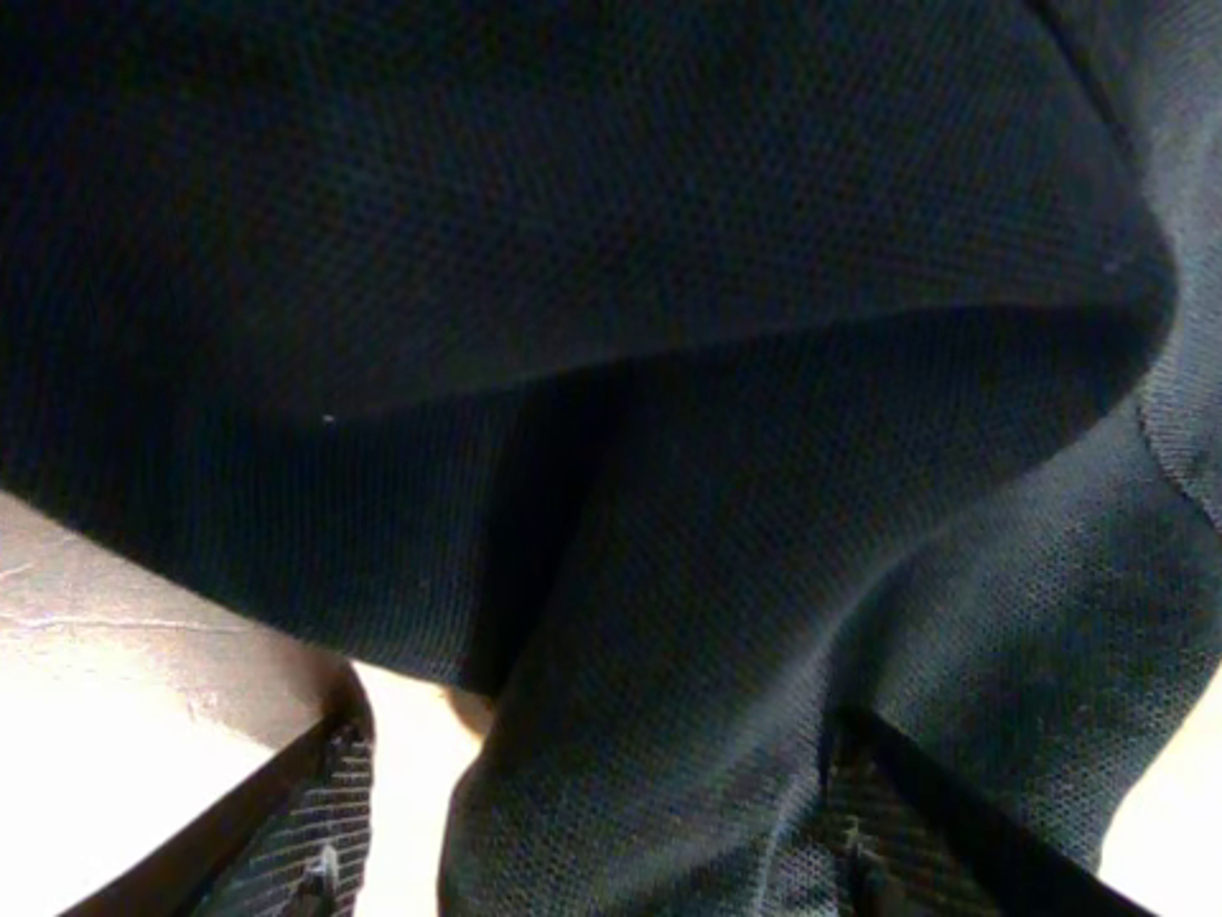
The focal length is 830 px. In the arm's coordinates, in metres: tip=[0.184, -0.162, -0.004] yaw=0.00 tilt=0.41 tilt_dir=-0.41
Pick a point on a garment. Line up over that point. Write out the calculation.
Garment: at (721, 368)
Spot straight below the gripper: (570, 752)
Gap right in the image ≈ 0.011 m
Gap up in the image ≈ 0.051 m
Image right, in the arm's axes = (cos(yaw), sin(yaw)) = (cos(0.00), sin(0.00)) = (1.000, 0.000)
Image up, in the arm's axes = (-sin(yaw), cos(yaw)) = (0.000, 1.000)
Move = gap right × image right + gap up × image up = 0.011 × (1.000, 0.000) + 0.051 × (0.000, 1.000) = (0.011, 0.051) m
Goal = tip + move = (0.184, -0.162) + (0.011, 0.051) = (0.195, -0.111) m
Length of the move = √(0.011² + 0.051²) = 0.052 m
Lined up already (within 0.02 m)? 0.052 ≥ 0.02, so no
